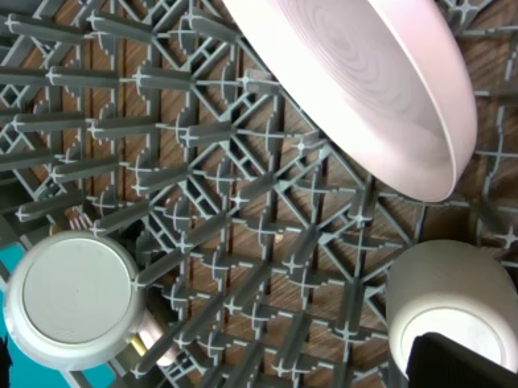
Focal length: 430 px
**Do you know how far the fingertips are from the pink plate at column 341, row 23, in cm? Just the number.**
24.5

